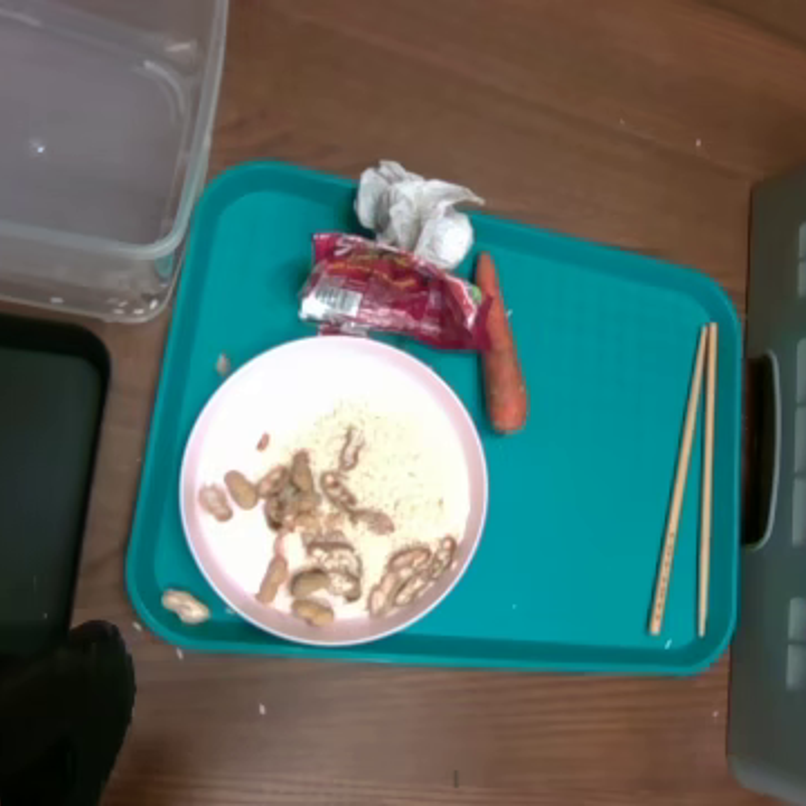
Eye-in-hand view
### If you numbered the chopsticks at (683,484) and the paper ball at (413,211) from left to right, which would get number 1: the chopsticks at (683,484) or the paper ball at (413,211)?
The paper ball.

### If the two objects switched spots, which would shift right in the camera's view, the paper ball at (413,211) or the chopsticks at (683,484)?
The paper ball.

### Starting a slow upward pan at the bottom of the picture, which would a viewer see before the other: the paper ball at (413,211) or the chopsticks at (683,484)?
The chopsticks.

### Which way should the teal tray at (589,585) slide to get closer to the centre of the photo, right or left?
Left.

